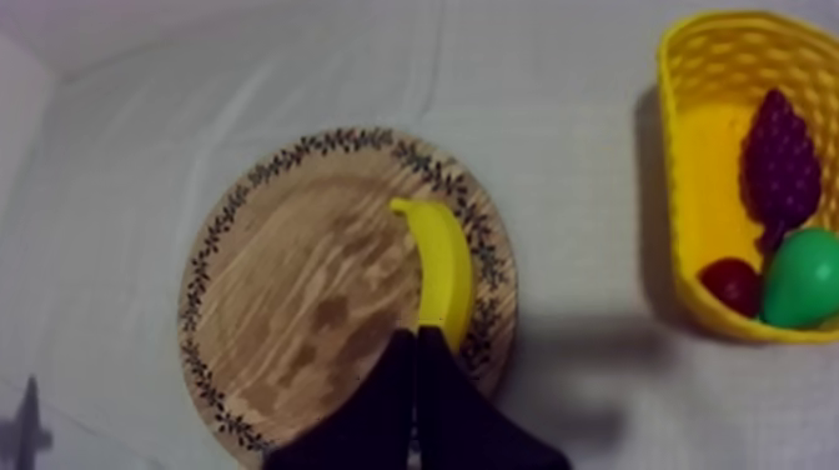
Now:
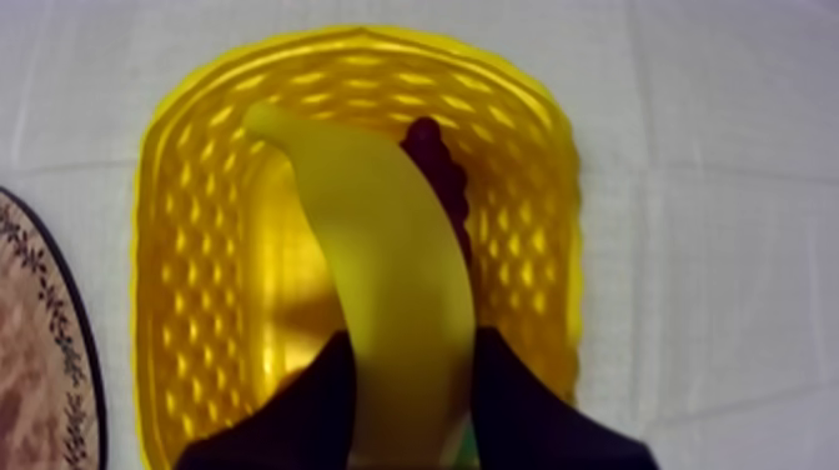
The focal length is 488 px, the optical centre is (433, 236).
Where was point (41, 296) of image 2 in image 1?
[459, 214]
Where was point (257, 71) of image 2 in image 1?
[705, 31]
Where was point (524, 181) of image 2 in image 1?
out of view
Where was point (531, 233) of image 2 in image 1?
out of view
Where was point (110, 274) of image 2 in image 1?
[535, 198]
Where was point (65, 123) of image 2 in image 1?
[472, 88]
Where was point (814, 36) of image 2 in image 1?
out of view
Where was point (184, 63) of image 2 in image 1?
[583, 54]
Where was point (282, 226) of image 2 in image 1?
[689, 161]
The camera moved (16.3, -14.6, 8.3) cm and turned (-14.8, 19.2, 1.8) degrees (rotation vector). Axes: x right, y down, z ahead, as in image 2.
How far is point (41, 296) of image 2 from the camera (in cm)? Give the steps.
Same point in image 1: (459, 214)
Lens distortion: too large to triangulate
Depth by eye ≈ 24.8 cm
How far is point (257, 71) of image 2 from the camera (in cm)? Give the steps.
Same point in image 1: (705, 31)
Lens distortion: too large to triangulate
Depth by eye ≈ 19.0 cm
